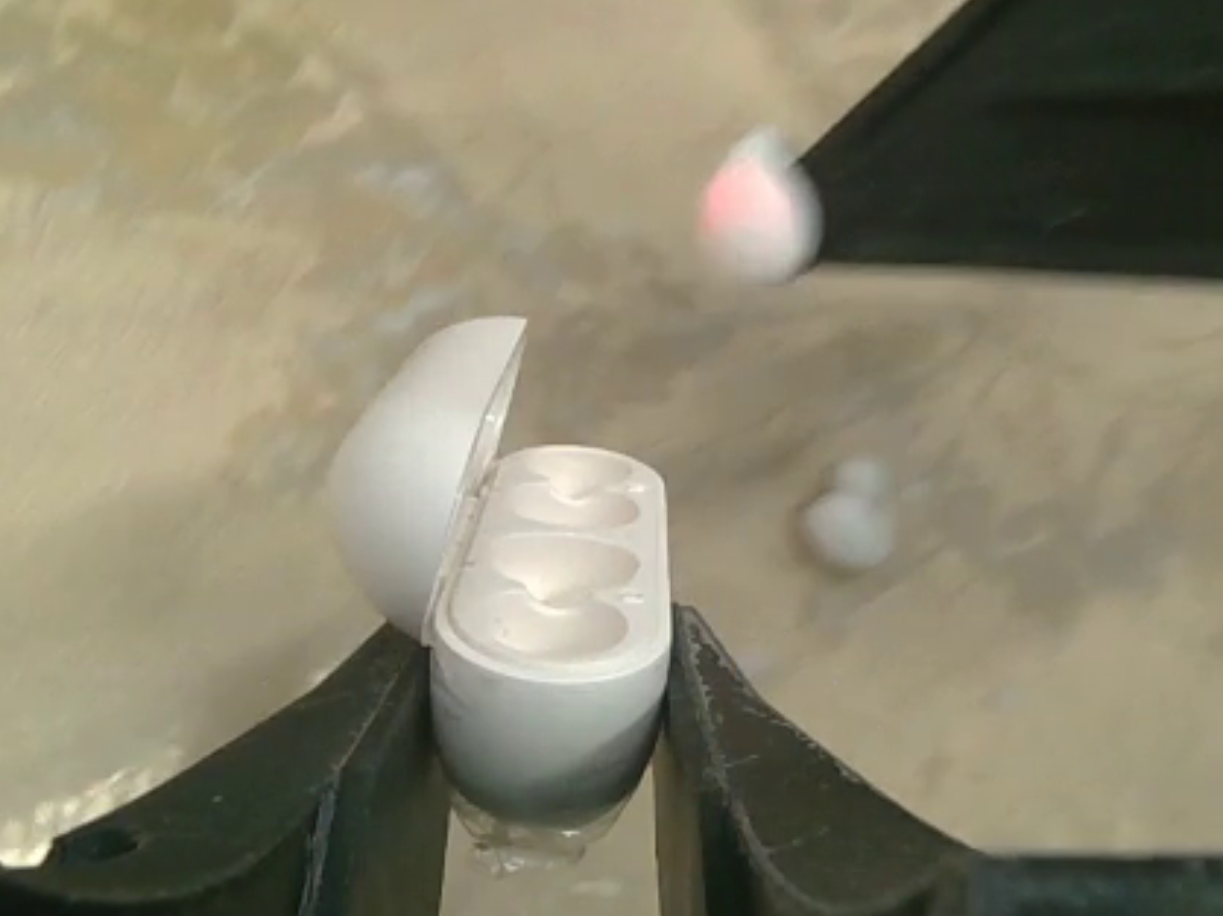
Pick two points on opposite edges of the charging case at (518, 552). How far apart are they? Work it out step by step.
True size ≈ 5.2 cm
Endpoints: (418, 349), (634, 787)
Size in pixels = √((634 - 418)² + (787 - 349)²) = 488 px
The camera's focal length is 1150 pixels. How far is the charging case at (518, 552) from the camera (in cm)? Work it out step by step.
Distance = focal length × true size / size in pixels = 1150 × 5.2 / 488 = 12.3 cm
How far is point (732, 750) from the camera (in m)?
0.10
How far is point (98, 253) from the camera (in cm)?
21.8
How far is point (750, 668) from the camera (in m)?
0.24
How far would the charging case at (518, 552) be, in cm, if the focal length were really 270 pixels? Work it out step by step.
Distance = focal length × true size / size in pixels = 270 × 5.2 / 488 = 2.9 cm
